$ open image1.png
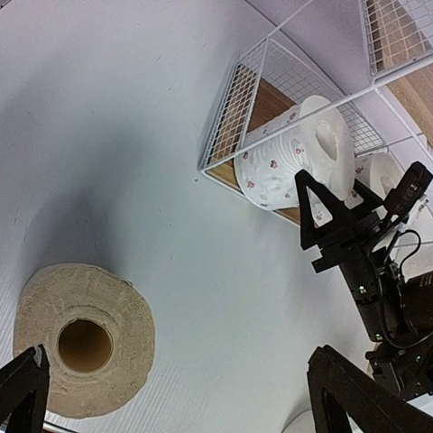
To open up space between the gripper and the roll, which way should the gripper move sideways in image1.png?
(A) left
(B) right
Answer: (B)
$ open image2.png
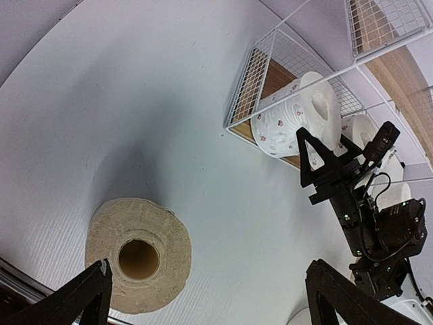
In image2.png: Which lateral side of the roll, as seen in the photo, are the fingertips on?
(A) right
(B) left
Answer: (A)
